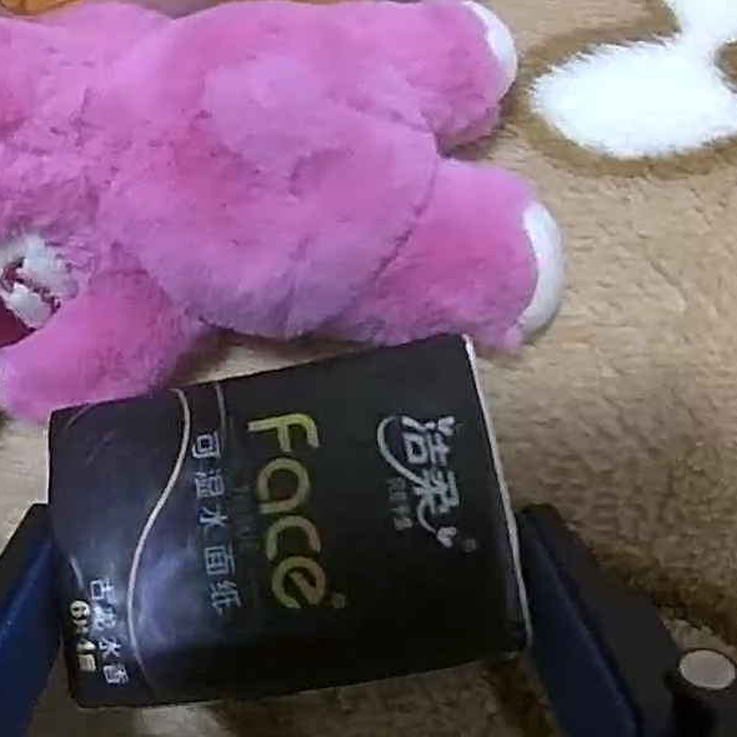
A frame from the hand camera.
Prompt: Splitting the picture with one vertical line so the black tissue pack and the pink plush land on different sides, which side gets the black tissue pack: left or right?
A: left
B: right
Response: B

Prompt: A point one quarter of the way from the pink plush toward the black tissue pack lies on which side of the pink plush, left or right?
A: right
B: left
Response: A

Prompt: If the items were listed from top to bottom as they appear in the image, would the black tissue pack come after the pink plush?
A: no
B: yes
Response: B

